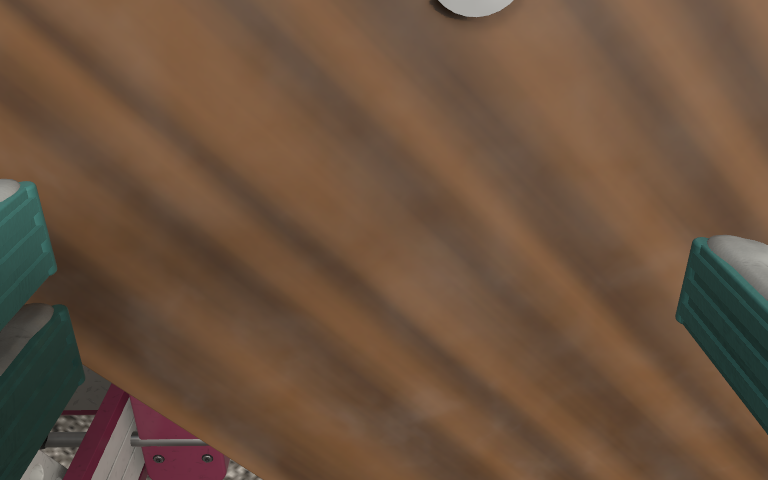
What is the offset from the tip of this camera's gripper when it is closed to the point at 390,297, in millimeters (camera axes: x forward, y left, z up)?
(200, -5, -20)

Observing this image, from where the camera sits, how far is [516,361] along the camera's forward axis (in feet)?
1.157

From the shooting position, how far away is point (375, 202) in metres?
0.308

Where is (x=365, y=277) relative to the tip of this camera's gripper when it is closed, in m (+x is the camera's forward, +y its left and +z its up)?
(0.194, 0.007, -0.010)

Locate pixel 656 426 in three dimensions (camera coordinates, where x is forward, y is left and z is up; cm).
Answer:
(37.6, -15.1, -10.3)

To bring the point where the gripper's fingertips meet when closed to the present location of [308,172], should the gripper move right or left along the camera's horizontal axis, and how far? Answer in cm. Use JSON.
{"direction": "left", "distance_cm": 3.2}

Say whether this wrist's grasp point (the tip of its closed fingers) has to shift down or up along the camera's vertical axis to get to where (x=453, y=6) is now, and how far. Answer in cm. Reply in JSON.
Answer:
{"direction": "up", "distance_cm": 9.8}

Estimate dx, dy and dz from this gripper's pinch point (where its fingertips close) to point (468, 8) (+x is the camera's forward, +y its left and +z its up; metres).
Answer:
(0.129, -0.034, 0.097)

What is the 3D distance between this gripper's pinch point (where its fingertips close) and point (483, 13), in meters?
0.167

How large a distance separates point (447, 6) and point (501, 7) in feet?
0.069

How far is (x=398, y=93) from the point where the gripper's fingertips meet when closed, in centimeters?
16.6

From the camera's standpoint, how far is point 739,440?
15.03 inches

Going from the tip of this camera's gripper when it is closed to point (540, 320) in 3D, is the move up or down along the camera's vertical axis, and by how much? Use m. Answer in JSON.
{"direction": "down", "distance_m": 0.032}

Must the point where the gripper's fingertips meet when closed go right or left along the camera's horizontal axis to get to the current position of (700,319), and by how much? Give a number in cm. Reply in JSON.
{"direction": "right", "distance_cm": 6.1}

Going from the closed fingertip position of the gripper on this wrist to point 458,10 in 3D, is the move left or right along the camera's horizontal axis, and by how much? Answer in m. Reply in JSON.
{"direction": "right", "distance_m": 0.031}

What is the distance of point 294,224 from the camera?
0.312 metres

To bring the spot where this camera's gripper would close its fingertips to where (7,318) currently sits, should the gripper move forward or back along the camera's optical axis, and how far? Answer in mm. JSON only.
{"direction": "back", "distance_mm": 20}

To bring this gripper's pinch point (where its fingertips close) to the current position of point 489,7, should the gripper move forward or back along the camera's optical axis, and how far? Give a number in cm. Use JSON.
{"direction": "forward", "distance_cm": 12.9}
